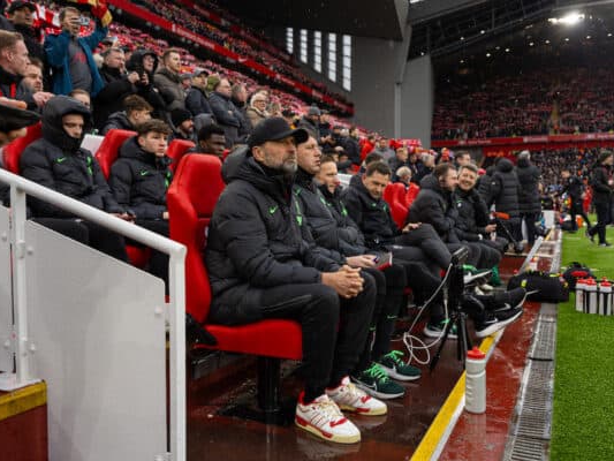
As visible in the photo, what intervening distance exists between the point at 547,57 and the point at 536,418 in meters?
36.9

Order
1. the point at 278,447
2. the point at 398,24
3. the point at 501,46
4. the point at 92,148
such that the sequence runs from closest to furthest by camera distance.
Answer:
the point at 278,447, the point at 92,148, the point at 398,24, the point at 501,46

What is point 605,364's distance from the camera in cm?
387

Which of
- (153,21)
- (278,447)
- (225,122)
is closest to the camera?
(278,447)

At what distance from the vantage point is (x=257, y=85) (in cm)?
2488

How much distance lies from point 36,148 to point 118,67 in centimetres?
290

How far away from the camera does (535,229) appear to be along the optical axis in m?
10.9

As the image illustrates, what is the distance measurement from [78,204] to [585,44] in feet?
126

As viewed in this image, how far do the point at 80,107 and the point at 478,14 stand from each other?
27.6 meters

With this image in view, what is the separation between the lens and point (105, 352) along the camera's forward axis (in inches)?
77.3

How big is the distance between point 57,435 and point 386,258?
6.48 feet

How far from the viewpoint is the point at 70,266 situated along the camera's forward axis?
2.02 meters

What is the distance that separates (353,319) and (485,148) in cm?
3255

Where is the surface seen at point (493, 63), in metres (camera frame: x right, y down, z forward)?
(11.10, -9.90, 35.88)

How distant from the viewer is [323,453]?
8.36 feet

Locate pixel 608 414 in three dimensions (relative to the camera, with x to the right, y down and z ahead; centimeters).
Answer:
(151, 92, 301)

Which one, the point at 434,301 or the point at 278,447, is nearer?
the point at 278,447

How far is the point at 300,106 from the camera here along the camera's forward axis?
81.2 feet

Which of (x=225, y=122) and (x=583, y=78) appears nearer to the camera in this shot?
(x=225, y=122)

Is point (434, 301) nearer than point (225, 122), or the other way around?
point (434, 301)

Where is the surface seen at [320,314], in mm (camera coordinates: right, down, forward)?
(58, 348, 2525)

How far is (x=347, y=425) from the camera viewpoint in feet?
8.80

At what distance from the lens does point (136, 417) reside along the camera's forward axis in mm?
1906
